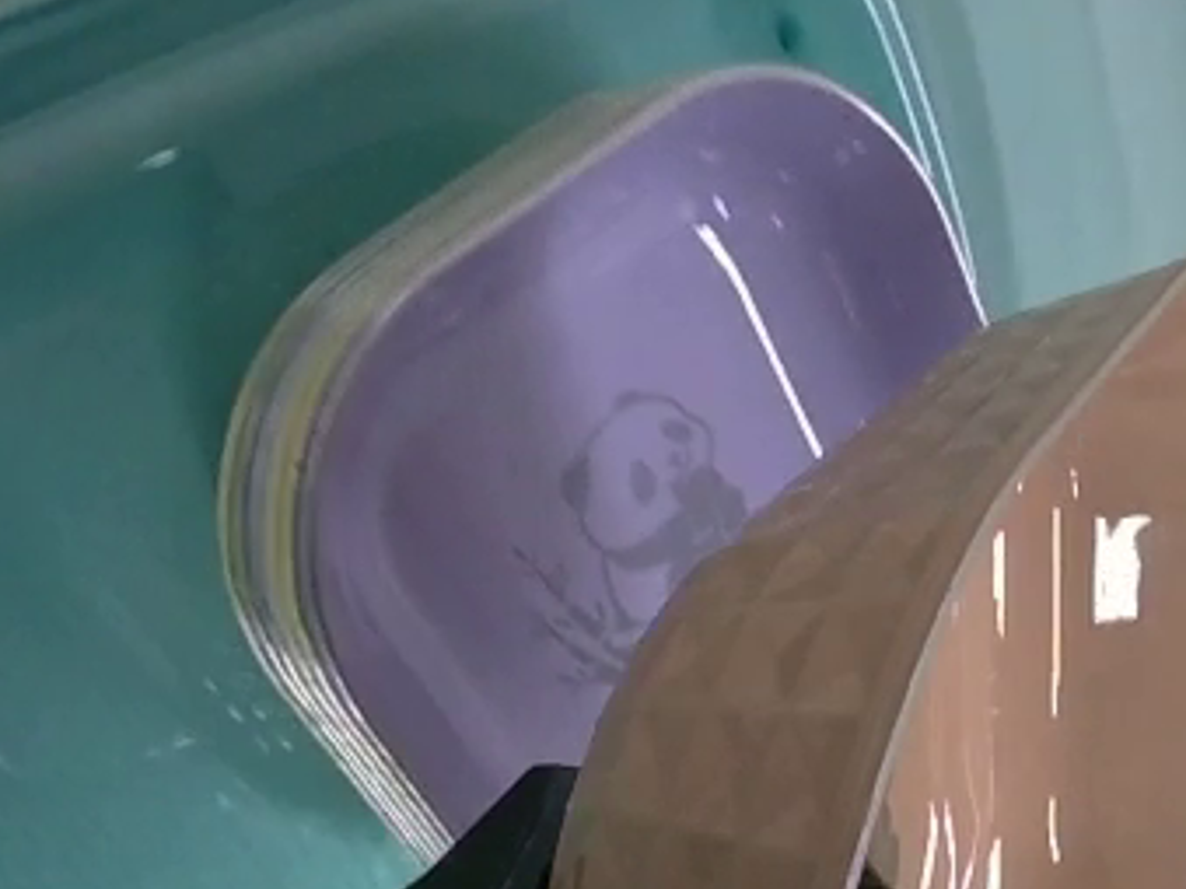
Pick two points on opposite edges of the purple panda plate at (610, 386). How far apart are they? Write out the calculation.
True size ≈ 14.1 cm
Opposite edges: (286, 697), (839, 89)
Size in pixels = √((839 − 286)² + (697 − 89)²) = 822 px
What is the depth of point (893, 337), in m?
0.283
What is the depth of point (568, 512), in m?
0.267
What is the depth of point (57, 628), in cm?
23.2
